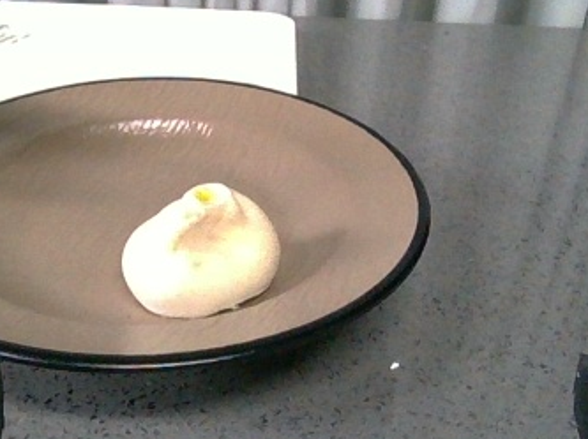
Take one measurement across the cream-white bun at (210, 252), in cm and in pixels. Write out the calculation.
Real size ≈ 5.5 cm
Opposite edges: (140, 302), (265, 213)
Size in pixels = sqrt((265 - 140)^2 + (302 - 213)^2) = 153 px
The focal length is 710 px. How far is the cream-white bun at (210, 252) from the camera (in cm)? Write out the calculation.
Distance from the camera = focal length * real size / size in pixels = 710 * 5.5 / 153 = 25.5 cm
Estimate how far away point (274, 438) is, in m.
0.236
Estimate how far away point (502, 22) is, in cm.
72.8
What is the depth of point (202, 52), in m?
0.589
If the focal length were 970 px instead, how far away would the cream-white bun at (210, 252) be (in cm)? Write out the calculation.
Distance from the camera = focal length * real size / size in pixels = 970 * 5.5 / 153 = 34.9 cm
